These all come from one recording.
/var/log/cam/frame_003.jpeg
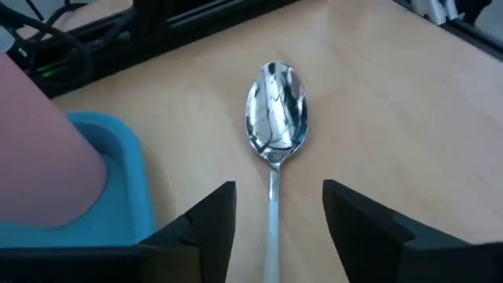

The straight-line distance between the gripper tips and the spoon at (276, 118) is 5.8 cm.
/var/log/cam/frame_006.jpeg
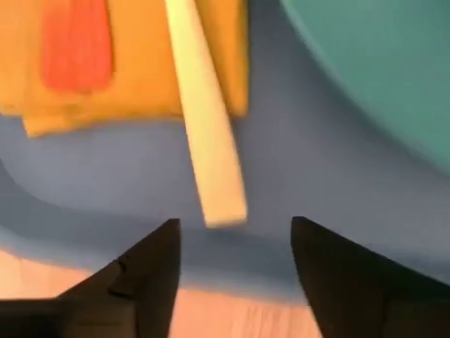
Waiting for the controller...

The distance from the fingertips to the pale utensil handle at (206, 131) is 4.1 cm.
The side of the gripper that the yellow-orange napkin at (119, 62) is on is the left.
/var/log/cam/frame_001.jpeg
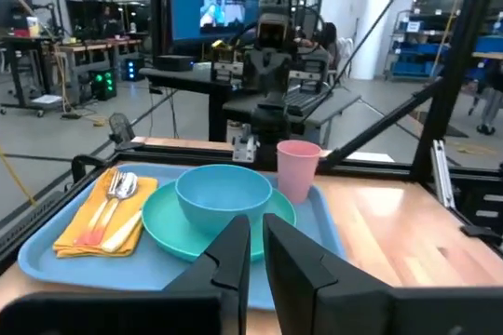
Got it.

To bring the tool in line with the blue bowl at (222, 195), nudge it left.
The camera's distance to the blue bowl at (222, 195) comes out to 51.6 cm.
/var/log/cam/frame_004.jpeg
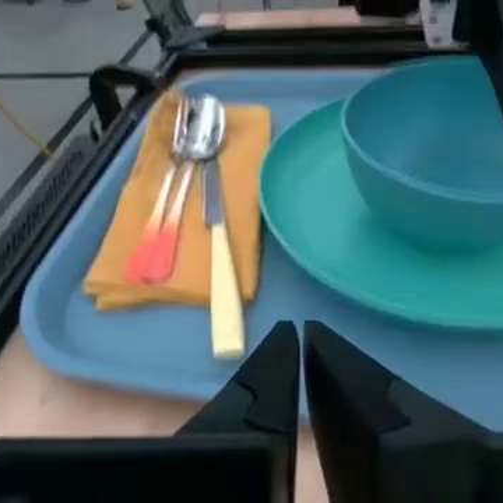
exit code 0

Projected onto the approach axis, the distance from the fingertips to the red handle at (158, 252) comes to 19.9 cm.
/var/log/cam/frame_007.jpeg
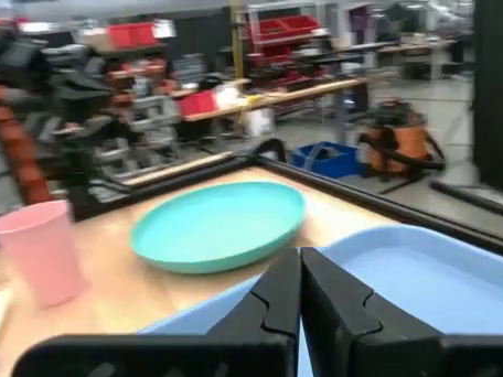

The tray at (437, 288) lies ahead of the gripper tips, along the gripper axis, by 18.3 cm.
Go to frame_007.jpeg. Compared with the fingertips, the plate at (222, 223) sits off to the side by 7.2 cm left.
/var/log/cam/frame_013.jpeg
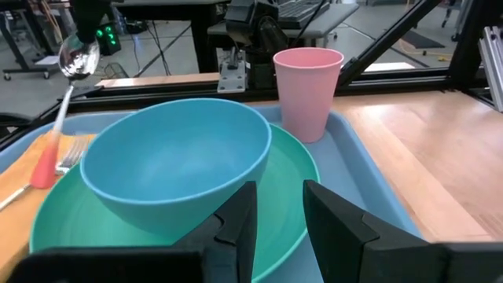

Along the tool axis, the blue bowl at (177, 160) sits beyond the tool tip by 15.2 cm.
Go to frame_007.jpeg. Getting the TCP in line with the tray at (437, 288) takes 15.2 cm right and 13.6 cm down.
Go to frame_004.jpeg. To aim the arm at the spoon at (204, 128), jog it 5.3 cm left and 2.5 cm up.
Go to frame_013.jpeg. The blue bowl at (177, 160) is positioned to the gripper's left.
